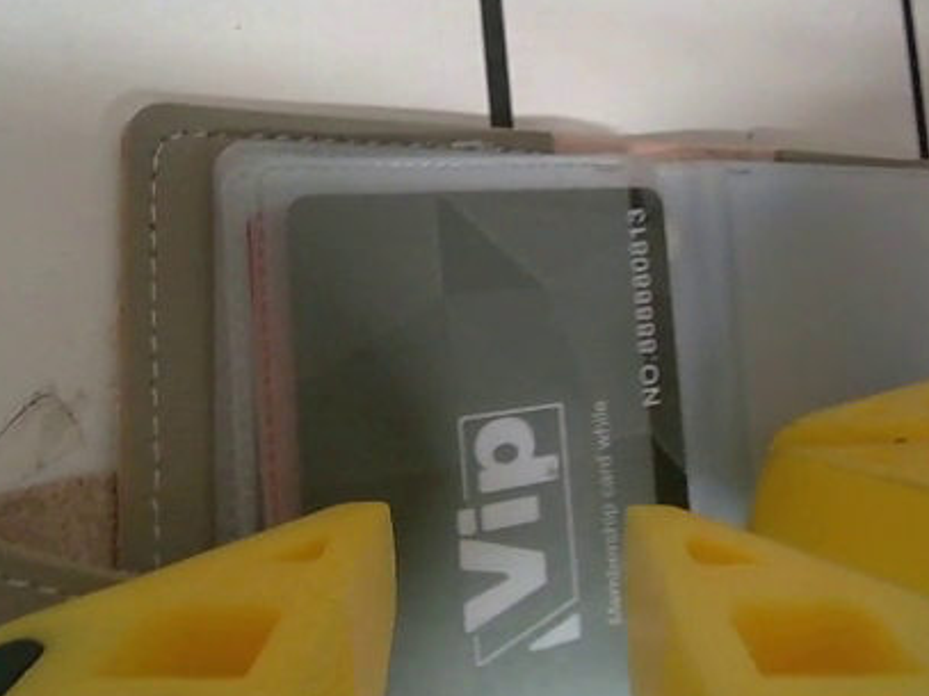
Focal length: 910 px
up or down, end-effector frame, gripper line to the VIP credit card at x=487, y=389, how far
Use cm. 0.3 cm up
Advance the TCP 1 cm along its approach direction: would it remain short of the VIP credit card at x=487, y=389? Reply YES or NO. YES
